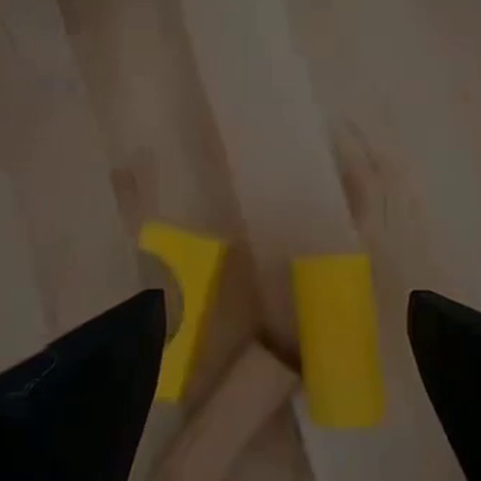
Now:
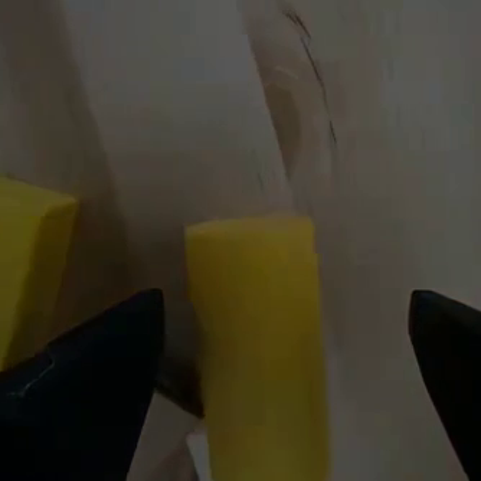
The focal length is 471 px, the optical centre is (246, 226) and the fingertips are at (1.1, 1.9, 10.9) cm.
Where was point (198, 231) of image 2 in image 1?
[298, 262]
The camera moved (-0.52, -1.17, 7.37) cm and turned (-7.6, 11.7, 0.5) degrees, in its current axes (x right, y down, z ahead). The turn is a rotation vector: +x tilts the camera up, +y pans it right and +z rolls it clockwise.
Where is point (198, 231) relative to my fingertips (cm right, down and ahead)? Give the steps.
In image 1: (298, 262)
Lens distortion: small
Without the rotation = (298, 262) rotated by (7.6, -11.7, -0.5) degrees = (201, 199)
Parallax in y = 199 - 231 = -32 px
Pixels from centre = 199 - 226 = -27 px
Depth = (focal length * move down - pixels from centre * move ahead) / parallax = (471 * (-1.17) - (-27) * 7.37) / (-32) = (-551.07 - (-198.99)) / (-32) = -352.08 / (-32) = 11.0 cm
Right of the camera = (x - centre x) * depth / focal length = (198 - 246) * 11.0 / 471 = -1.1 cm
Down from the camera = (y - centre y) * depth / focal length = (231 - 226) * 11.0 / 471 = 0.1 cm
Offset = (right, down, depth) - fingertips = (-1.1, 0.1, 11.0) - (1.1, 1.9, 10.9) = (-2.2, -1.8, 0.1) cm
Would the fingertips close on that exact spot? maybe
